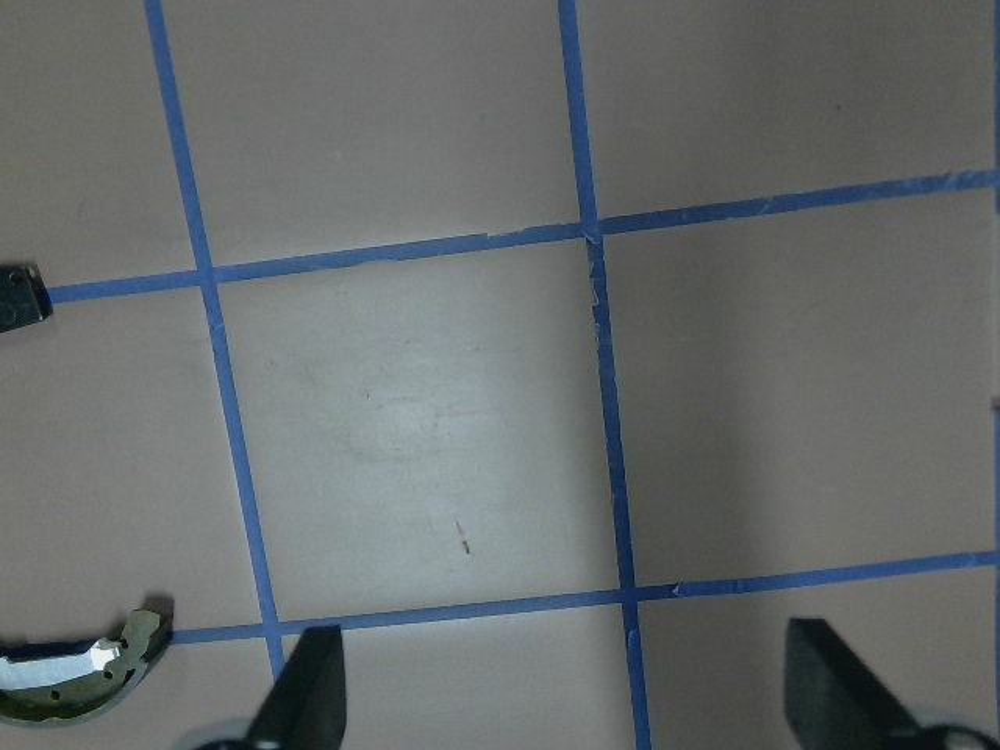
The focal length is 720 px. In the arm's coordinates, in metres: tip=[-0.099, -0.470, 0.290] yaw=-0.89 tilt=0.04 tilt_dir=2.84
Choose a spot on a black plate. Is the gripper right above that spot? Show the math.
Black plate: at (17, 292)
Where the gripper would land: (541, 405)
Gap right in the image ≈ -0.321 m
Gap up in the image ≈ 0.077 m
Image right, in the arm's axes = (cos(yaw), sin(yaw)) = (cos(-0.89), sin(-0.89)) = (0.629, -0.777)
Image up, in the arm's axes = (-sin(yaw), cos(yaw)) = (0.777, 0.629)
Move = gap right × image right + gap up × image up = -0.321 × (0.629, -0.777) + 0.077 × (0.777, 0.629) = (-0.142, 0.298) m
Target = tip + move = (-0.099, -0.470) + (-0.142, 0.298) = (-0.241, -0.172) m
Distance to move = √((-0.142)² + 0.298²) = 0.330 m
Lined up (within 0.02 m)? 0.330 ≥ 0.02, so no
